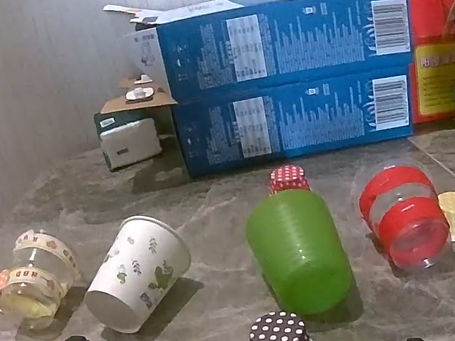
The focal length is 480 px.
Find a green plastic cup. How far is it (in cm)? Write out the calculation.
Location: (293, 239)
Edges: (274, 194), (325, 310)
Apparent size = √((325 − 274)² + (310 − 194)²) = 127 px
Real size ≈ 9.8 cm
Depth = focal length × real size ÷ apparent size = 480 × 9.8 ÷ 127 = 37.0 cm
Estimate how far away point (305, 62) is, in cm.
54.0
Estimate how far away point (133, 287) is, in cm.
35.1
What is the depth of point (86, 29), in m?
0.716
